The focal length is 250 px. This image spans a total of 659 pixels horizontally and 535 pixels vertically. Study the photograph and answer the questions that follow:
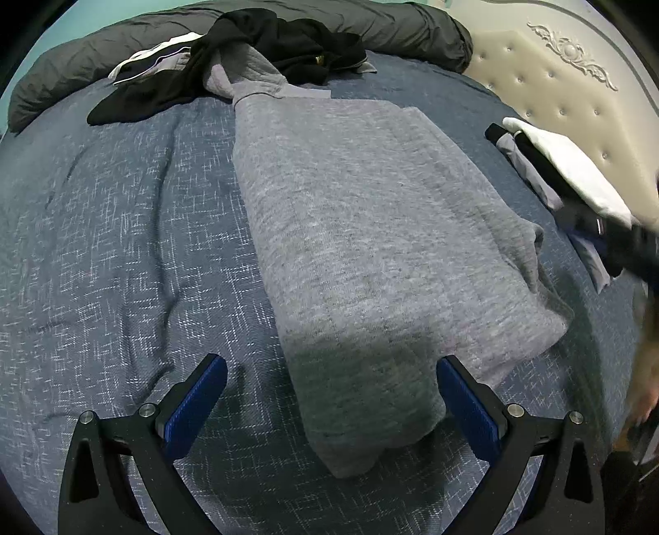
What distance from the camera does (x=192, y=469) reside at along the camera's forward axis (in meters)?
0.10

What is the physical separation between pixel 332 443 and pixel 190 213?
17.1 centimetres

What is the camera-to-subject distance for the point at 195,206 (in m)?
0.17

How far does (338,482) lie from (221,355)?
9.3 centimetres

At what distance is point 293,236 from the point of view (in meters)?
0.12

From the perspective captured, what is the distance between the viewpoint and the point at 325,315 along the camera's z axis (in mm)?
103

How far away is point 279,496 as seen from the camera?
0.323ft

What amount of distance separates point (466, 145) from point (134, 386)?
1.558 ft

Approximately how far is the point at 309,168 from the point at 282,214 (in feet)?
0.14

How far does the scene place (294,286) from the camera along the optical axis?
0.11 meters

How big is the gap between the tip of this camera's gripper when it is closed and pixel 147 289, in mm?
117

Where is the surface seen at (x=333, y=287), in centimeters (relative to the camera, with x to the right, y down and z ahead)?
(0.1, 0.0, 10.7)

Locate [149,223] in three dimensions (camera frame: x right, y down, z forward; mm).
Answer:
(-131, -47, 151)

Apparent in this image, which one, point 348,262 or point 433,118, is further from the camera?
point 433,118

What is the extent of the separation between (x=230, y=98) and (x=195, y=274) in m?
0.27

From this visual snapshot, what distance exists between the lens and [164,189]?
0.551ft

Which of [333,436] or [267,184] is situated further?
[267,184]

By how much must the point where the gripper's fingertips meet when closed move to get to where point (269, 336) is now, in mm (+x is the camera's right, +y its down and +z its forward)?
(-34, -8, 11)

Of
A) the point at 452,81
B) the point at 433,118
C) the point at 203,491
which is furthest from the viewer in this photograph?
the point at 452,81

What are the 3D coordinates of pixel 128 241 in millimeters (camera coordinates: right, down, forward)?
(-142, -33, 140)

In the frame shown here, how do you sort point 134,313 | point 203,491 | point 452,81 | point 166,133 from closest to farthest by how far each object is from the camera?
point 203,491 < point 134,313 < point 166,133 < point 452,81

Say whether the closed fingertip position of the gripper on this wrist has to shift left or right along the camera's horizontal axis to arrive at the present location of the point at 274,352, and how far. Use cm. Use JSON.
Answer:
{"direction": "left", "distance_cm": 3.0}

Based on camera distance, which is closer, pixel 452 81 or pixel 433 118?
pixel 433 118

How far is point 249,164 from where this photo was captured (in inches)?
5.70

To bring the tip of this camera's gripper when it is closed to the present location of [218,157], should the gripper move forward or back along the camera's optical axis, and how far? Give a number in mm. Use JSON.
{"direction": "forward", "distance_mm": 64}

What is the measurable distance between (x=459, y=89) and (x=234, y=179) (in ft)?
2.35

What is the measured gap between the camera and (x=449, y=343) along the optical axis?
107mm
